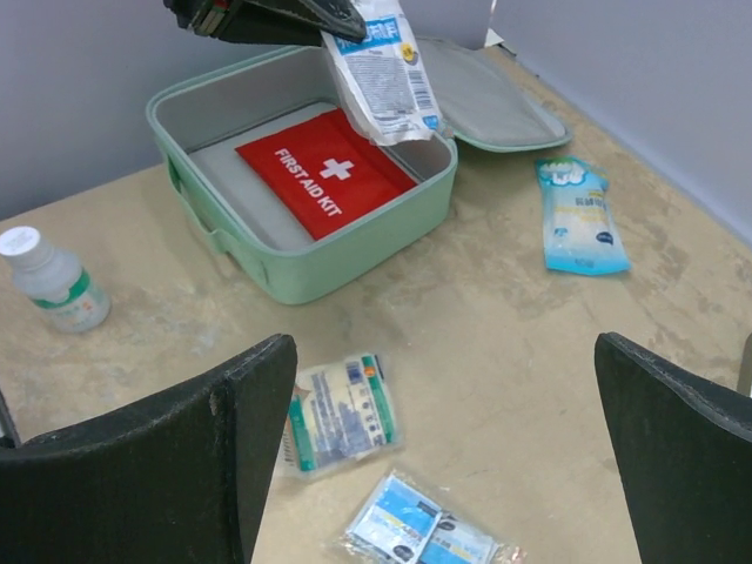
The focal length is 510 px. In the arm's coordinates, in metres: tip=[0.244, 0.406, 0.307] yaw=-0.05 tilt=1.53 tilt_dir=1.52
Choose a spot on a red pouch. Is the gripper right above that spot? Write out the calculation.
Red pouch: at (328, 173)
Where the gripper would land: (402, 534)
Error right in the image ≈ -0.099 m
Error up in the image ≈ 0.344 m
Image right, in the arm's axes = (cos(yaw), sin(yaw)) = (cos(-0.05), sin(-0.05)) = (0.999, -0.050)
Image up, in the arm's axes = (-sin(yaw), cos(yaw)) = (0.050, 0.999)
Move = error right × image right + error up × image up = -0.099 × (0.999, -0.050) + 0.344 × (0.050, 0.999) = (-0.082, 0.349) m
New position = tip + move = (0.244, 0.406) + (-0.082, 0.349) = (0.162, 0.755) m
Length of the move = √((-0.082)² + 0.349²) = 0.359 m
Lined up (within 0.02 m)? 0.359 ≥ 0.02, so no
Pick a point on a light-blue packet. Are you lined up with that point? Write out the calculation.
Light-blue packet: at (584, 247)
Where the gripper would land: (402, 534)
Error right in the image ≈ 0.181 m
Error up in the image ≈ 0.291 m
Image right, in the arm's axes = (cos(yaw), sin(yaw)) = (cos(-0.05), sin(-0.05)) = (0.999, -0.050)
Image up, in the arm's axes = (-sin(yaw), cos(yaw)) = (0.050, 0.999)
Move = error right × image right + error up × image up = 0.181 × (0.999, -0.050) + 0.291 × (0.050, 0.999) = (0.195, 0.282) m
New position = tip + move = (0.244, 0.406) + (0.195, 0.282) = (0.439, 0.688) m
Length of the move = √(0.195² + 0.282²) = 0.343 m
Lined up (within 0.02 m)? 0.343 ≥ 0.02, so no
